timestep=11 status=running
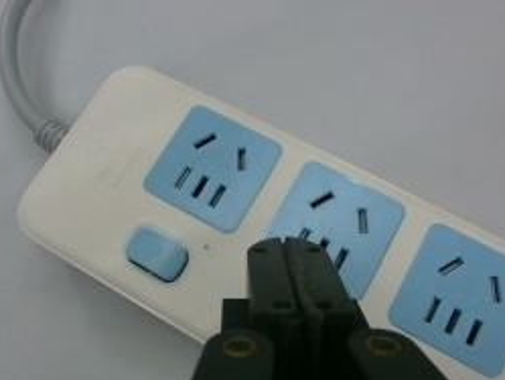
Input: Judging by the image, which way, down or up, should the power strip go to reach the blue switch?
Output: down
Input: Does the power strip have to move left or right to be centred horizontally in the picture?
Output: right
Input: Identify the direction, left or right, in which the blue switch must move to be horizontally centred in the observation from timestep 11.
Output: right
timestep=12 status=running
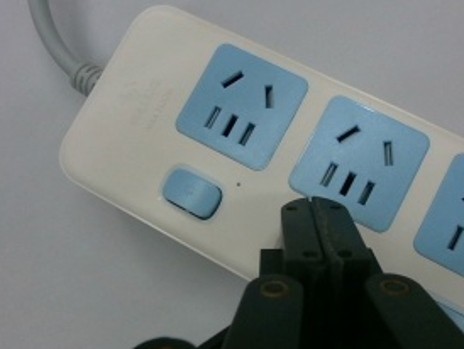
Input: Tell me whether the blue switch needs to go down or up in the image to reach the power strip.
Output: up
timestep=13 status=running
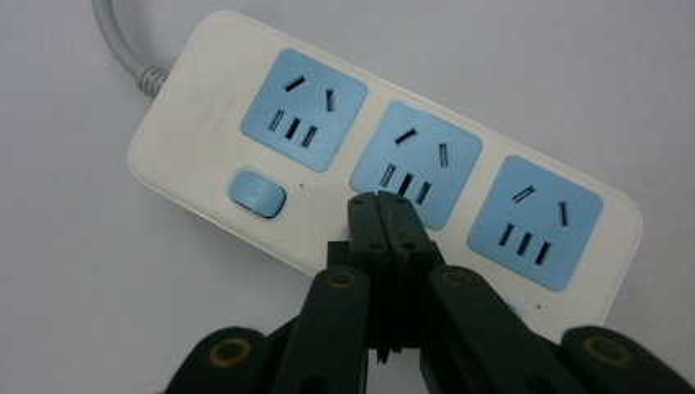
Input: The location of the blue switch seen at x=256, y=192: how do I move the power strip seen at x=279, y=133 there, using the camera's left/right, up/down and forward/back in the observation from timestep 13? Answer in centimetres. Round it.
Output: left 1 centimeter / down 2 centimeters / back 0 centimeters
